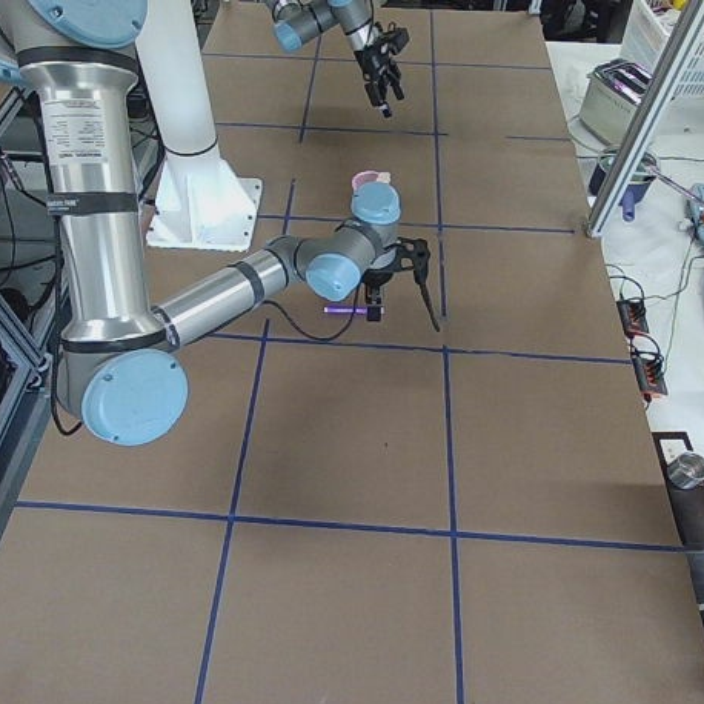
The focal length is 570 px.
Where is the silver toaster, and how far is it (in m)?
(615, 89), 1.750 m
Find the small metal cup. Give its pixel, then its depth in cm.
(687, 471), 108.7 cm
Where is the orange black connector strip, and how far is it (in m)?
(650, 369), 1.281 m
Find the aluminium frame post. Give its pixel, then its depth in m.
(689, 36), 1.029 m
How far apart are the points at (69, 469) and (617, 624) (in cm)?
99.9
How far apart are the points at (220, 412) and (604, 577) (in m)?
0.762
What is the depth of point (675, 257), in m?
1.545
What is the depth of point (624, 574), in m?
0.969
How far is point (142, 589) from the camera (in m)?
0.953
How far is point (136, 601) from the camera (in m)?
0.942
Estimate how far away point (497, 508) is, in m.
1.034
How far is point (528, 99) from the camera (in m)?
1.805
